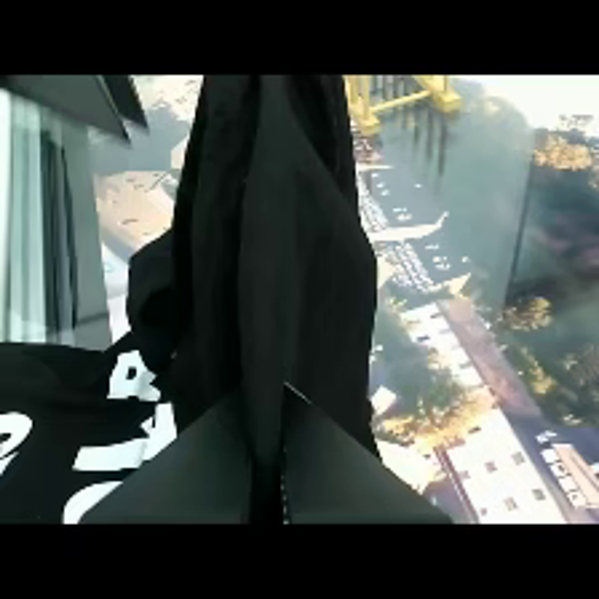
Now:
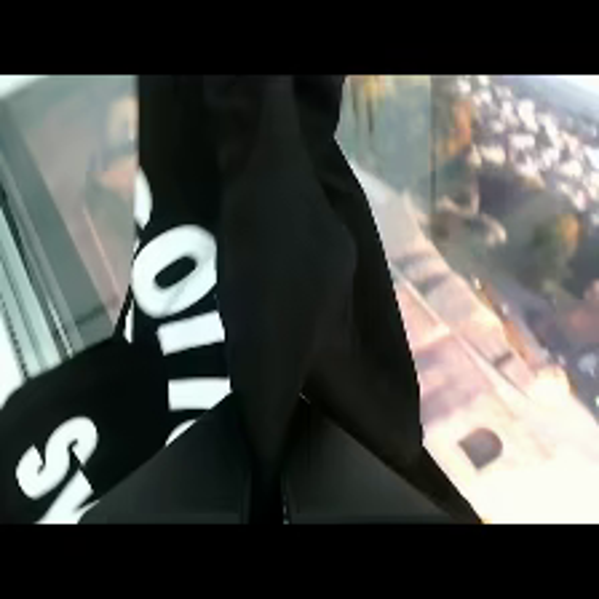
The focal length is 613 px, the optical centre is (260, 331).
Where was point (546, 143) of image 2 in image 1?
out of view
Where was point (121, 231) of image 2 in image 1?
hidden
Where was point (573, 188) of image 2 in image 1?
out of view
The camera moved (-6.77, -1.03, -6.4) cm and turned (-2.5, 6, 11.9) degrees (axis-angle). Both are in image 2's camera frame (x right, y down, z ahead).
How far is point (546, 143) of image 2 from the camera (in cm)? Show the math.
Match in image 1: out of view, so can't triangulate
Depth ≈ 68.1 cm
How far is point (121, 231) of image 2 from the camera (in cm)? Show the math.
Match in image 1: hidden, so can't triangulate
Depth ≈ 76.4 cm
